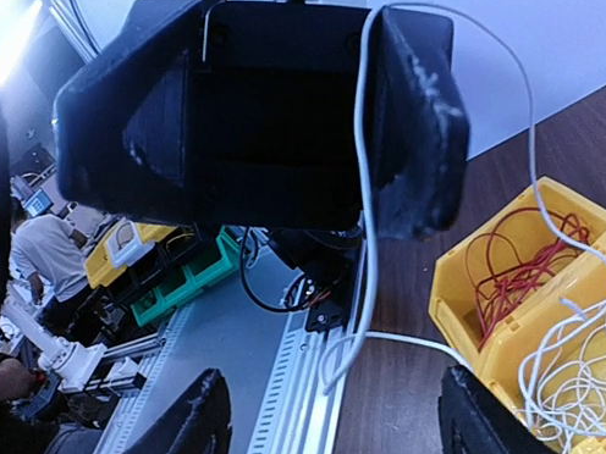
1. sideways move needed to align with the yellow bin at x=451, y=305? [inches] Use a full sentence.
The horizontal offset in the image from the tool tip to the yellow bin at x=451, y=305 is 4.8 inches to the right.
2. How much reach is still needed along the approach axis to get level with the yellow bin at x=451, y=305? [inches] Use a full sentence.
Looking down the gripper's axis, the fingertips are behind the yellow bin at x=451, y=305 by 9.6 inches.
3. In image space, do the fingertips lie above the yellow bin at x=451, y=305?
No.
